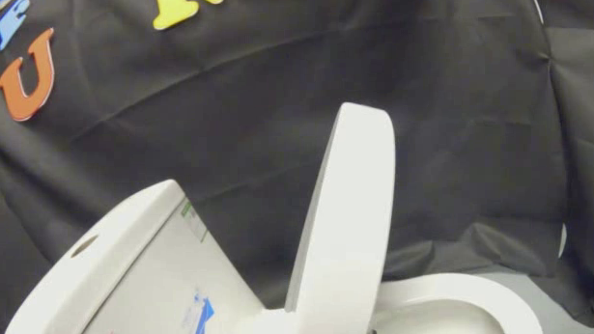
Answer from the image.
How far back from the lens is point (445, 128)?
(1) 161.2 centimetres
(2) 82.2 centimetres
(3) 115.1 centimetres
2
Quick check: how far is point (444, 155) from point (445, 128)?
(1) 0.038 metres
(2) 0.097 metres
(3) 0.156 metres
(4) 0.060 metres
2
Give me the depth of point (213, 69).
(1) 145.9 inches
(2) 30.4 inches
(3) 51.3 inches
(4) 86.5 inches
2
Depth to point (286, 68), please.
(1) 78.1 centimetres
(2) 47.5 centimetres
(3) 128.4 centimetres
1
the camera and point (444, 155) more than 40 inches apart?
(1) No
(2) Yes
1
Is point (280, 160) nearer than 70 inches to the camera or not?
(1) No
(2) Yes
2
